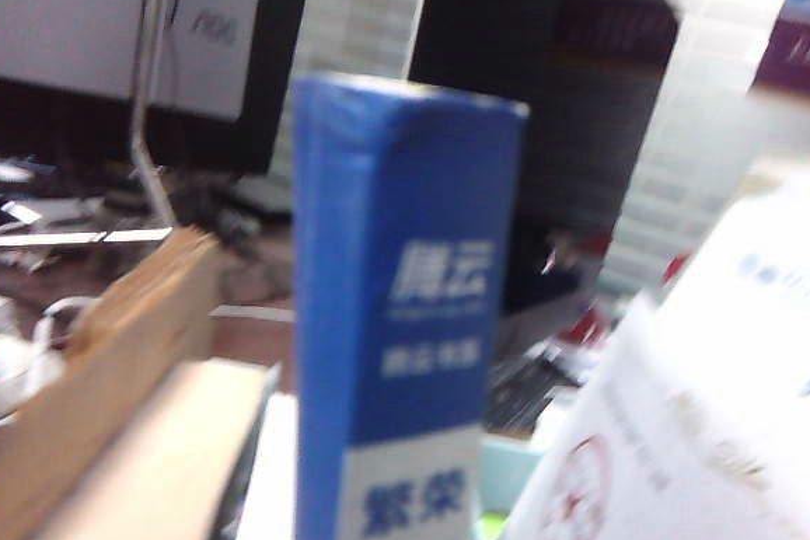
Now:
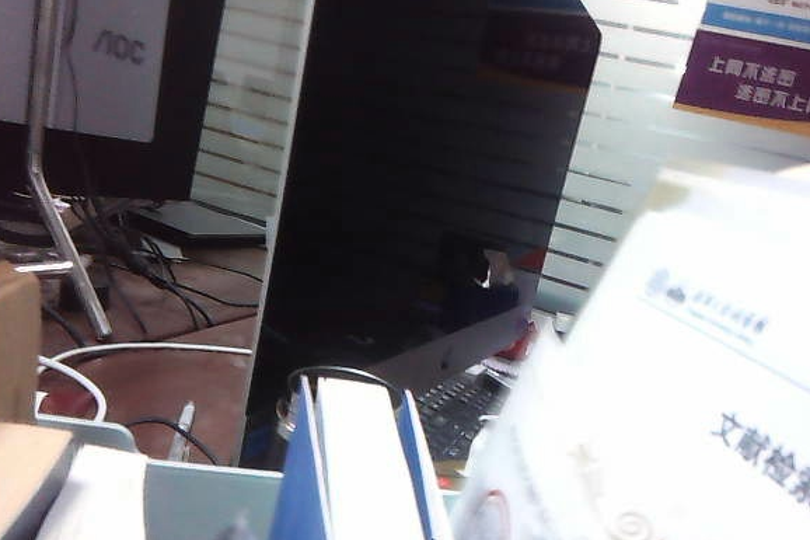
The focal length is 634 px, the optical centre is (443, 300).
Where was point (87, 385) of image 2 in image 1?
hidden
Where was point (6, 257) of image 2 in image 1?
[109, 222]
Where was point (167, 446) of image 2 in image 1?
hidden
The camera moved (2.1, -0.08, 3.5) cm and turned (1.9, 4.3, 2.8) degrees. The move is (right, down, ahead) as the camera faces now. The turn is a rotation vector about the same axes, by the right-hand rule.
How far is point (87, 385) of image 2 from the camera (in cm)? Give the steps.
In image 1: hidden, so can't triangulate
Depth by eye ≈ 58.8 cm
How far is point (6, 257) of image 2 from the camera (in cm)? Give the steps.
In image 1: (109, 222)
Lens distortion: small
With the camera's turn undone = (109, 222) rotated by (-1.9, -4.3, -2.8) degrees = (44, 259)
Shift in x = 44 − 6 = 38 px
Pixels from centre = 44 − 443 = -399 px
Depth = (focal length × move right − pixels from centre × move ahead) ÷ shift = (634 × 2.1 − (-399) × 3.5) ÷ 38 = (1331.4 − (-1396.5)) ÷ 38 = 2727.9 ÷ 38 = 71.8 cm
